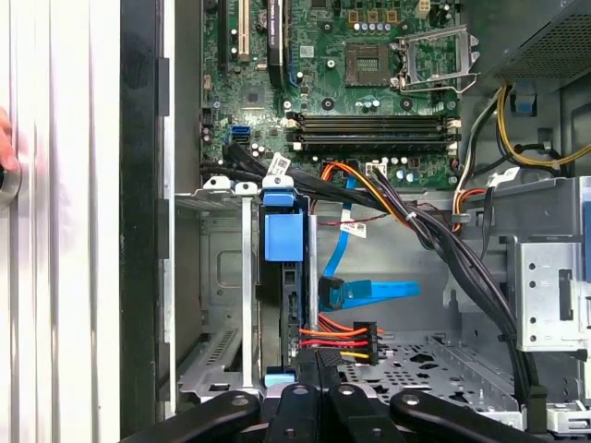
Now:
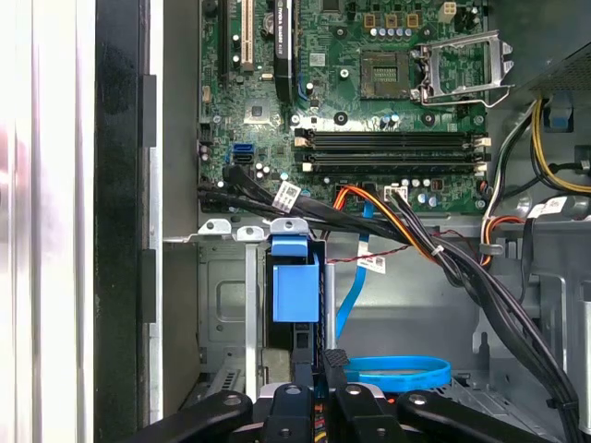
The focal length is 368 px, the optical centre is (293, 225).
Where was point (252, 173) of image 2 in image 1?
[248, 151]
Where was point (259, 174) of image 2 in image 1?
[255, 153]
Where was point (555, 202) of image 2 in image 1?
[510, 172]
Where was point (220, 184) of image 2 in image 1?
[220, 162]
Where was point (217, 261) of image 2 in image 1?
[217, 233]
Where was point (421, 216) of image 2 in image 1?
[400, 191]
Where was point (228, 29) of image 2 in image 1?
[227, 24]
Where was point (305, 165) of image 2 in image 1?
[295, 144]
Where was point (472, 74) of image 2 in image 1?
[445, 64]
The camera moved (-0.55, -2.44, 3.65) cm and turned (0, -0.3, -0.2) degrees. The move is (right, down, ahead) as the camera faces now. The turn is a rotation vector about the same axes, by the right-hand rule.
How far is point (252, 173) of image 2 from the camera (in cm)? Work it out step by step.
Match in image 1: (248, 151)
Lens distortion: small
Without the rotation = (248, 151) rotated by (0, 0.3, 0.2) degrees = (250, 151)
Disparity in y = 151 - 173 = -22 px
Pixels from centre = 151 - 225 = -74 px
Depth = (focal length * move down - pixels from centre * move ahead) / disparity = (368 * (-2.44) - (-74) * 3.65) / (-22) = (-897.92 - (-270.1)) / (-22) = -627.82 / (-22) = 28.5 cm
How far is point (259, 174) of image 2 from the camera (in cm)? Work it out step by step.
Match in image 1: (255, 153)
Lens distortion: small
Without the rotation = (255, 153) rotated by (0, 0.3, 0.2) degrees = (257, 153)
Disparity in y = 153 - 174 = -21 px
Pixels from centre = 153 - 225 = -72 px
Depth = (focal length * move down - pixels from centre * move ahead) / disparity = (368 * (-2.44) - (-72) * 3.65) / (-21) = (-897.92 - (-262.8)) / (-21) = -635.12 / (-21) = 30.2 cm
